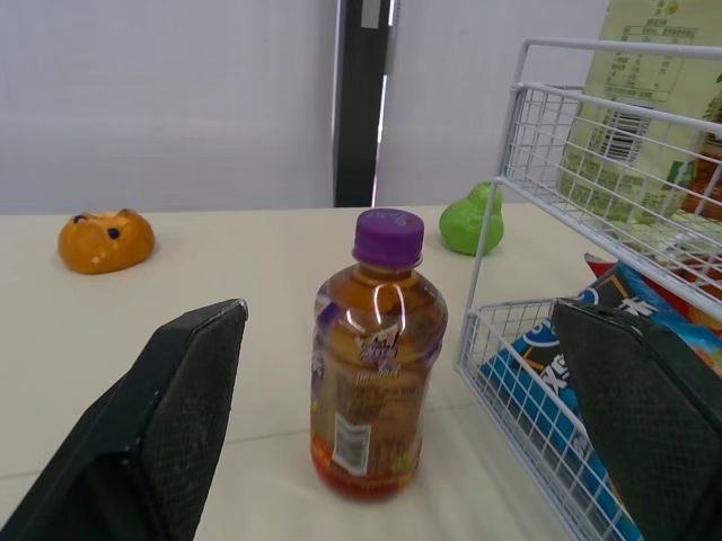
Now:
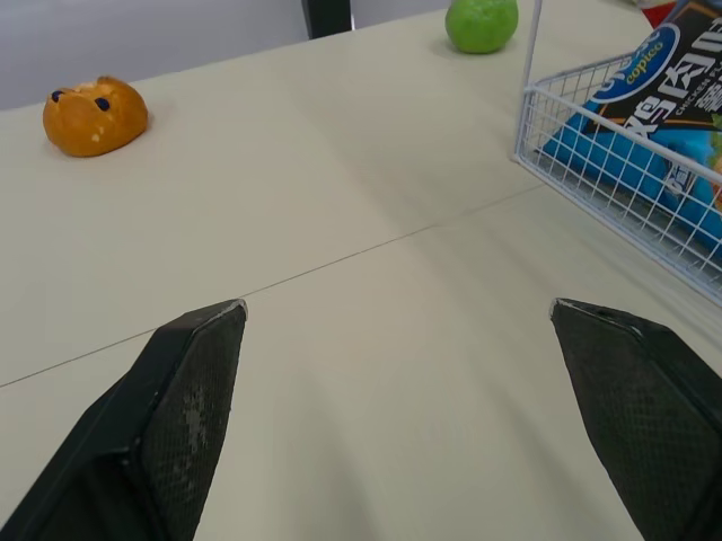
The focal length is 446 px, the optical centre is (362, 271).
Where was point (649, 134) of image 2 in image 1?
[559, 389]
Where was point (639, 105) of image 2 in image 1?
[556, 357]
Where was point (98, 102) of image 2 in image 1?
[110, 230]
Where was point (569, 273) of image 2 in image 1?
[465, 513]
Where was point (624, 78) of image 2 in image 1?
[550, 327]
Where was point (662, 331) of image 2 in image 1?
on the gripper
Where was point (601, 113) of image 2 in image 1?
[526, 354]
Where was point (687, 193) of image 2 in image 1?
[586, 460]
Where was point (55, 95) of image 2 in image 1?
[77, 218]
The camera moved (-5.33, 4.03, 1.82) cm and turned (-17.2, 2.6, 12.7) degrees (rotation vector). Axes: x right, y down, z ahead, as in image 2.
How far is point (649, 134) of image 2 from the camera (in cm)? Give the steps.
Same point in image 1: (559, 389)
Lens distortion: small
Without the rotation = (559, 389) rotated by (17.2, -2.6, -12.7) degrees = (538, 211)
Disparity in x = 538 − 649 = -111 px
Pixels from centre = 538 − 362 = 176 px
Depth = (focal length × move right − pixels from centre × move ahead) ÷ disparity = (446 × (-5.33) − 176 × 1.82) ÷ (-111) = (-2377.18 − 320.32) ÷ (-111) = -2697.5 ÷ (-111) = 24.3 cm
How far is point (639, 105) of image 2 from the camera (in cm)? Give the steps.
Same point in image 1: (556, 357)
Lens distortion: small
Without the rotation = (556, 357) rotated by (17.2, -2.6, -12.7) degrees = (532, 181)
Disparity in x = 532 − 639 = -107 px
Pixels from centre = 532 − 362 = 170 px
Depth = (focal length × move right − pixels from centre × move ahead) ÷ disparity = (446 × (-5.33) − 170 × 1.82) ÷ (-107) = (-2377.18 − 309.4) ÷ (-107) = -2686.58 ÷ (-107) = 25.1 cm
